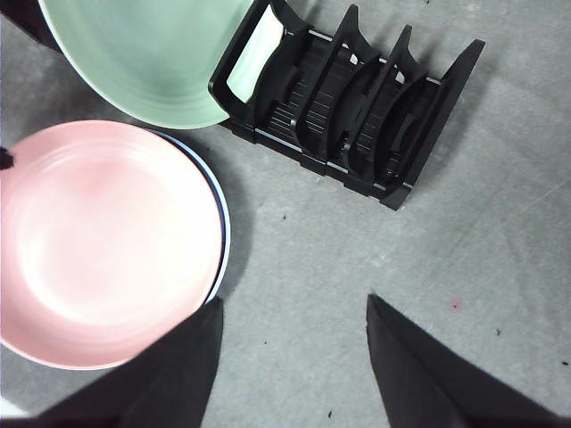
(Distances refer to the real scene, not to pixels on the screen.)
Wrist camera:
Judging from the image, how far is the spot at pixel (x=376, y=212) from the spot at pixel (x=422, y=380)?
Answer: 27.5 centimetres
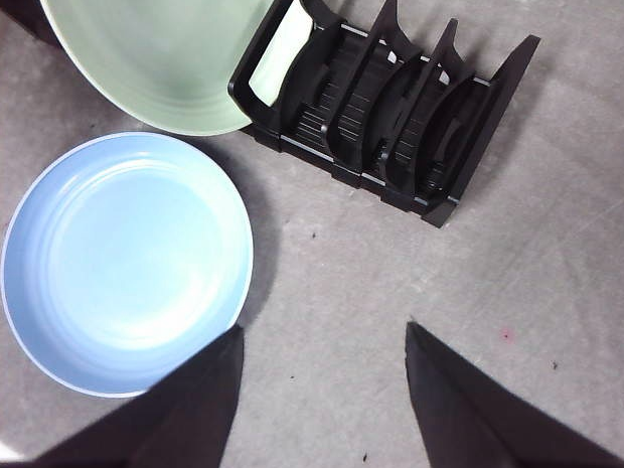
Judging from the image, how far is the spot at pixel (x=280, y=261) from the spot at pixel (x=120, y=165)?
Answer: 15.4 centimetres
